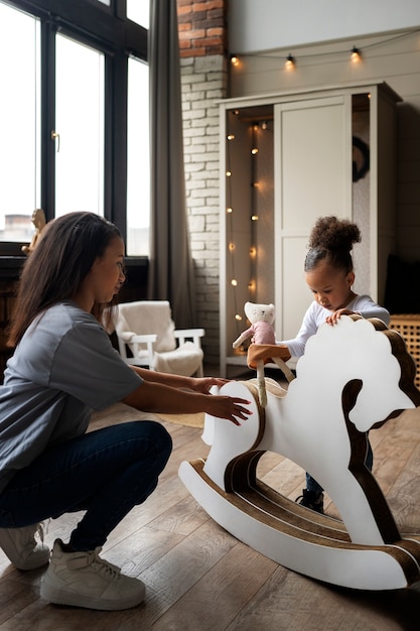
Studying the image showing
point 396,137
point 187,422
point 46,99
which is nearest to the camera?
point 187,422

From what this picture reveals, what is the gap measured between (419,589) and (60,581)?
1.07 m

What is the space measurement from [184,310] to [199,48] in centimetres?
244

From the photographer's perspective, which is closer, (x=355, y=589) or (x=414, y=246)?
(x=355, y=589)

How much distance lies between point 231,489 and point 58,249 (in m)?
1.17

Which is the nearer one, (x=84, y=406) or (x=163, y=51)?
(x=84, y=406)

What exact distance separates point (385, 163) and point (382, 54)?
1.04 meters

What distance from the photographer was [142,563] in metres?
2.32

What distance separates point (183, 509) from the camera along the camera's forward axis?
2832 mm

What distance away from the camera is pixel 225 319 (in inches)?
243

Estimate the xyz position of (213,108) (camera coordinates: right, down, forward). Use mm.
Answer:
(28, -1897, 6578)

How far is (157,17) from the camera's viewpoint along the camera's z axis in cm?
617

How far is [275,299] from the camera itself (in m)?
6.00

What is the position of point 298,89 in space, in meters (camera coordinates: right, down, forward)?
(0.76, -1.95, 6.18)

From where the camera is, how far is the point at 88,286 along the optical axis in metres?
2.10

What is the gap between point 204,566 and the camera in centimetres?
230

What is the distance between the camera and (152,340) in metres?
5.04

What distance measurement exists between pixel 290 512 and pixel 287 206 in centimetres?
379

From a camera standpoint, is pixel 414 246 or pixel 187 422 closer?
pixel 187 422

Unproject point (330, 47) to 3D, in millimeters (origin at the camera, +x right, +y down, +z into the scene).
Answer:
(1062, -2349, 6305)

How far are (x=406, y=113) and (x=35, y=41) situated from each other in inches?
120

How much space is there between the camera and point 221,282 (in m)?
6.21

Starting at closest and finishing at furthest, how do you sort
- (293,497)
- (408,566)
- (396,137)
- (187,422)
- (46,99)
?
(408,566)
(293,497)
(187,422)
(46,99)
(396,137)
